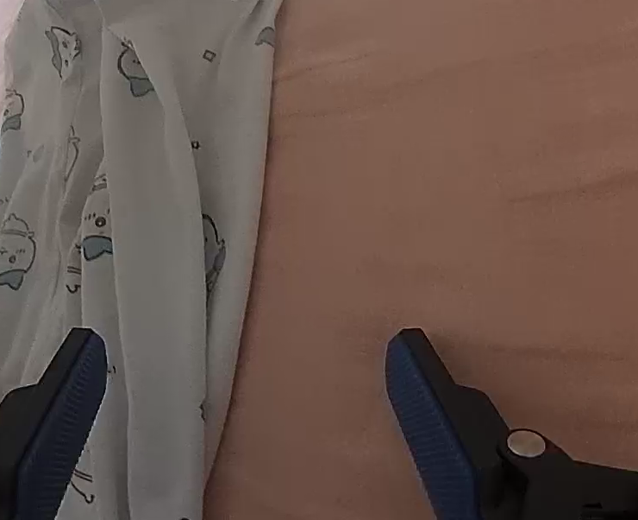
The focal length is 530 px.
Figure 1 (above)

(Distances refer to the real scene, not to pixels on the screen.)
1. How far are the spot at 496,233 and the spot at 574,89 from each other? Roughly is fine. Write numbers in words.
Forty-six millimetres.
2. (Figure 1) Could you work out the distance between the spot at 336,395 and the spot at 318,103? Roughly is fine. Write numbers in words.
One hundred one millimetres.
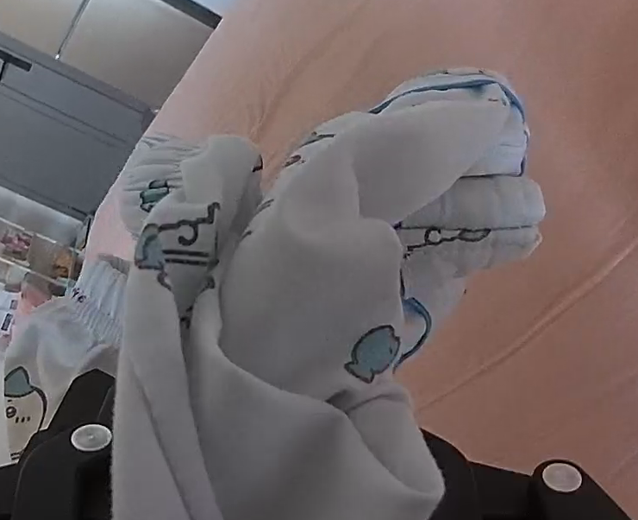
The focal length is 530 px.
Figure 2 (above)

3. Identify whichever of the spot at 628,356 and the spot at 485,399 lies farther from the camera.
The spot at 485,399.
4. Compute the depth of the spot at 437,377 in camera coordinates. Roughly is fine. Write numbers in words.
Three hundred eighty-seven millimetres.
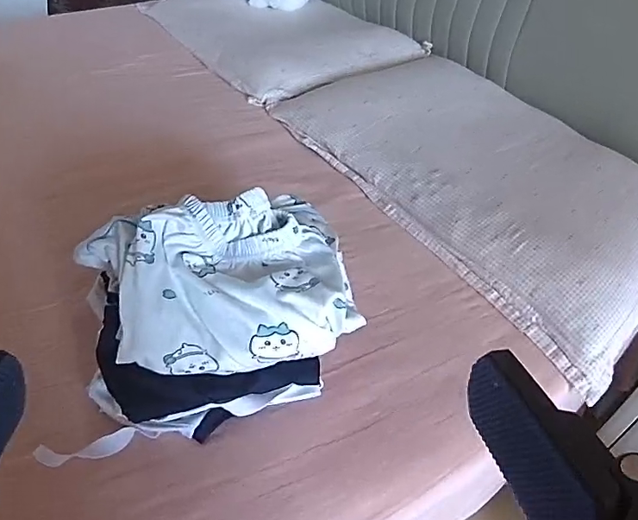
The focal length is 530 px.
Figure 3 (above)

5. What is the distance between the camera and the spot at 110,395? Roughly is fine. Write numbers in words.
Four hundred fifty-eight millimetres.
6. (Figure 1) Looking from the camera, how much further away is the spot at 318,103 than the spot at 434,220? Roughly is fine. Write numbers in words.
Thirty-seven millimetres.
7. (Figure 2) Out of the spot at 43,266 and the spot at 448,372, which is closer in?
The spot at 448,372.
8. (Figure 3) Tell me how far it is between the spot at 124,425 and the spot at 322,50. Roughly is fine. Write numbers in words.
Nine hundred seventeen millimetres.
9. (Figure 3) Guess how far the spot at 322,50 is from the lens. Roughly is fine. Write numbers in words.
One thousand one hundred eleven millimetres.
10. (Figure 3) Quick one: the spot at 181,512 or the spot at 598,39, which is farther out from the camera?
The spot at 598,39.
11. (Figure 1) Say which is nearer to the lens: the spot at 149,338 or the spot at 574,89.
The spot at 574,89.
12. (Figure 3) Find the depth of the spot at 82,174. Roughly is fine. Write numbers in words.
Seven hundred sixty-five millimetres.
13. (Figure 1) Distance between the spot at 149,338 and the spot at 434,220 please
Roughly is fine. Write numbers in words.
Ninety-seven millimetres.
